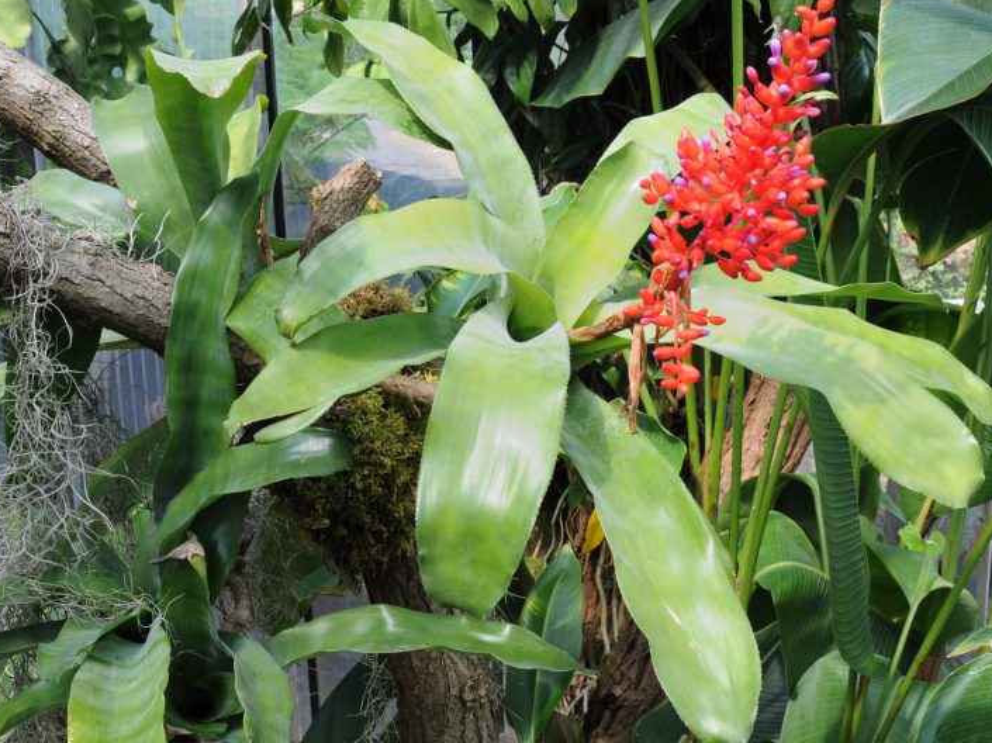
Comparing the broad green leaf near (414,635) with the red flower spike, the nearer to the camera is the red flower spike.
